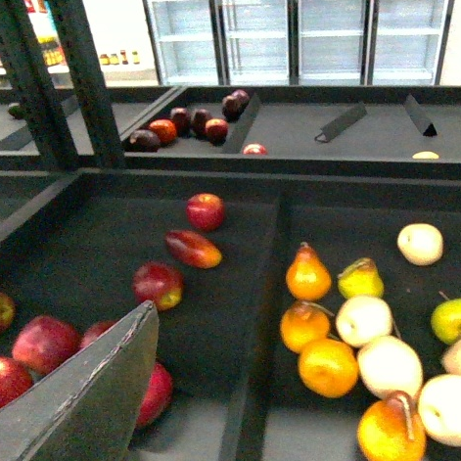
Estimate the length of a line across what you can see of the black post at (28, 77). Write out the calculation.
True span ≈ 8.0 cm
Endpoints: (12, 85), (46, 70)
Span in pixels = √((46 − 12)² + (85 − 70)²) = 37 px
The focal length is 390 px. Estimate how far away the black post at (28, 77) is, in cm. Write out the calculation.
Depth = focal length × true span ÷ span in pixels = 390 × 8.0 ÷ 37 = 84.3 cm
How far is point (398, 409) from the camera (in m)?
0.44
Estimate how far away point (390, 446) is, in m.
0.41
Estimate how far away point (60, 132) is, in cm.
98.8
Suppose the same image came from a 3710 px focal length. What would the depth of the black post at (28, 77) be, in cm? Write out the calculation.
Depth = focal length × true span ÷ span in pixels = 3710 × 8.0 ÷ 37 = 802.2 cm
